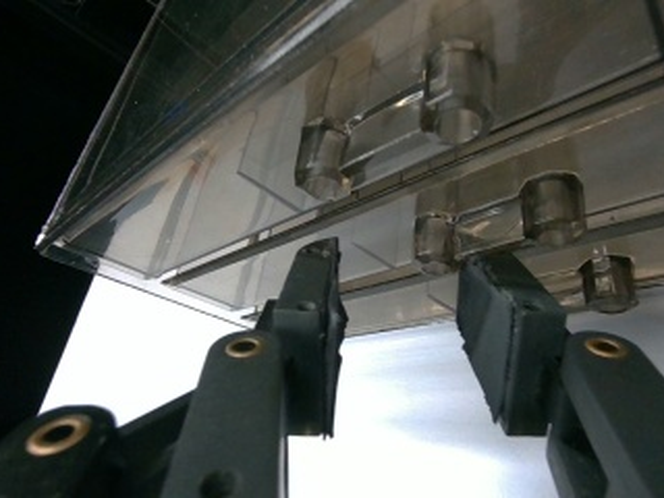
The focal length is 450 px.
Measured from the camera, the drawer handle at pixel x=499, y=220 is 3.3 inches away.
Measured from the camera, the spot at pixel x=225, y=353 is 2.7 inches away.
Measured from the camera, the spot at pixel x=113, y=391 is 12.3 inches away.
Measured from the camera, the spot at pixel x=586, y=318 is 3.8 inches away.
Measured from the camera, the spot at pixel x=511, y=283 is 3.0 inches away.
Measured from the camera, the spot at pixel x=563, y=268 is 3.4 inches away.
